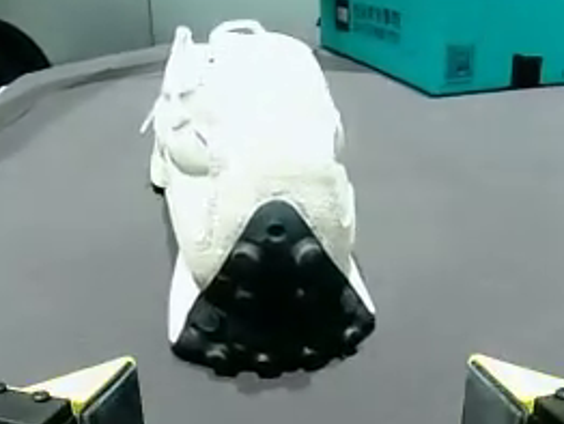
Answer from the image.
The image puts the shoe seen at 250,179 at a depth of 16 centimetres.
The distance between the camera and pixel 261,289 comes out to 16 centimetres.
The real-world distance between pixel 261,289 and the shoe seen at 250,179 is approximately 4 centimetres.
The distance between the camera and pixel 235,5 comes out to 247 centimetres.
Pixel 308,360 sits 18 centimetres from the camera.
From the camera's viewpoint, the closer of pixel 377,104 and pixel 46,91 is pixel 377,104.
